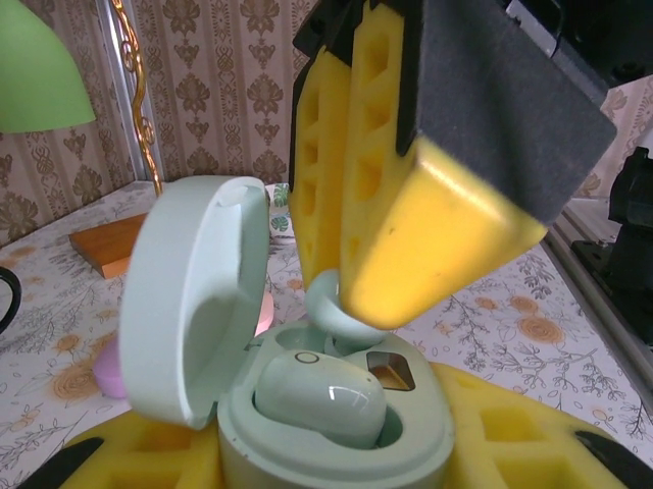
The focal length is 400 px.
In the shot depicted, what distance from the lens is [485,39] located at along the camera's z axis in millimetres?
66

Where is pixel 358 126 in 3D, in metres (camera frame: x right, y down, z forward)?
(0.006, -0.024, 0.081)

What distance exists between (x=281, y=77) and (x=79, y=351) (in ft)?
1.79

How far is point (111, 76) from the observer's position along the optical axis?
2.343 feet

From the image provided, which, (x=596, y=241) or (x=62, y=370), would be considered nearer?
(x=62, y=370)

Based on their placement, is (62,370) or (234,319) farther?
(62,370)

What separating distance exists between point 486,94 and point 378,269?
3.5 centimetres

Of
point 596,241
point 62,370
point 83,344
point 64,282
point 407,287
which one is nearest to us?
point 407,287

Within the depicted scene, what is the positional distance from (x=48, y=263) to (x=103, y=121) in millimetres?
334

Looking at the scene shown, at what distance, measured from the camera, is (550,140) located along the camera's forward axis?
0.239 ft

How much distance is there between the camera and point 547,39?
8.1cm

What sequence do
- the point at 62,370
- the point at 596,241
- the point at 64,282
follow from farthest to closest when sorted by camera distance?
the point at 596,241, the point at 64,282, the point at 62,370

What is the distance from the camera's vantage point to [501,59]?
0.07 meters

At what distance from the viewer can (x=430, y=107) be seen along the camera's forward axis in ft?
0.20

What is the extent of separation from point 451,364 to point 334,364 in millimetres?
296

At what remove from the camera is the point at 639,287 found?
0.41 metres

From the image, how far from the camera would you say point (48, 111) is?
360mm

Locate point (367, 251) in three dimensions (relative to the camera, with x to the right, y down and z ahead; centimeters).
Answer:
(0.7, 0.1, 7.3)

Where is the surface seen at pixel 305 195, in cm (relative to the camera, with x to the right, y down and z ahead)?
(-0.7, -1.3, 10.7)

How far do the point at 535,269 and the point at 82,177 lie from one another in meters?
0.71

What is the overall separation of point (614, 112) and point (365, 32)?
0.73 m

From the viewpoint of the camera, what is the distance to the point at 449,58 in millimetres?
63
